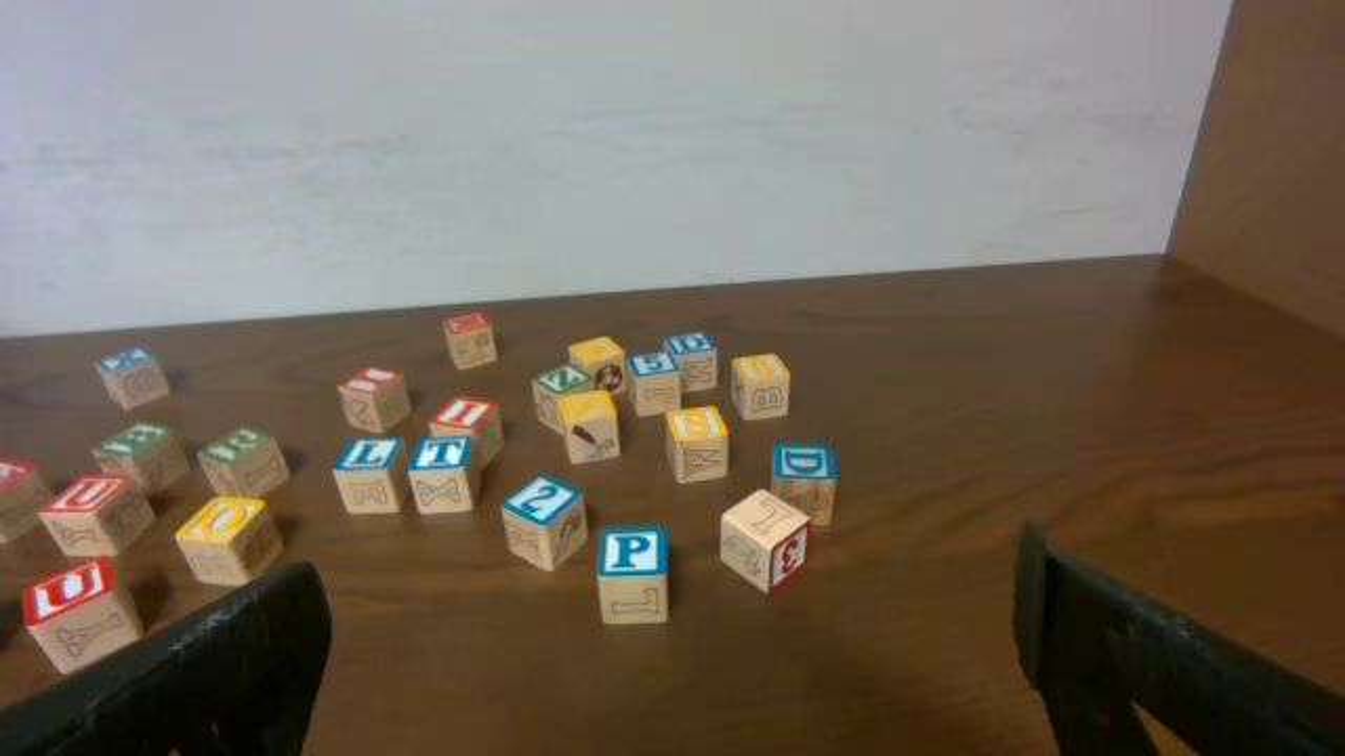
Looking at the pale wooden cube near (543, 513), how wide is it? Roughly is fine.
4 centimeters.
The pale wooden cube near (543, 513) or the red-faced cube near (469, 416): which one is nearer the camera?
The pale wooden cube.
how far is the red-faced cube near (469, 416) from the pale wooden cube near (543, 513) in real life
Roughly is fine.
10 centimeters.
